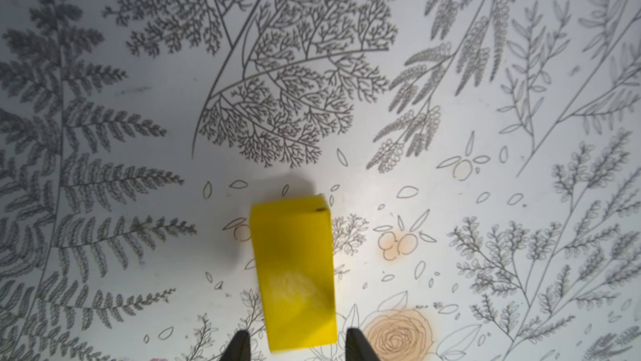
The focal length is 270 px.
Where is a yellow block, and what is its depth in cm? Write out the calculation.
Position in the image: (296, 273)
Endpoints: (258, 278), (333, 269)
Size in the image = sqrt((333 - 258)^2 + (278 - 269)^2) = 76 px
Actual size ≈ 2.7 cm
Distance from the camera = focal length * actual size / size in the image = 270 * 2.7 / 76 = 9.6 cm
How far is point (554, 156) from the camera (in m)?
0.113
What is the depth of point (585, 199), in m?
0.120
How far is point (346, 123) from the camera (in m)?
0.102
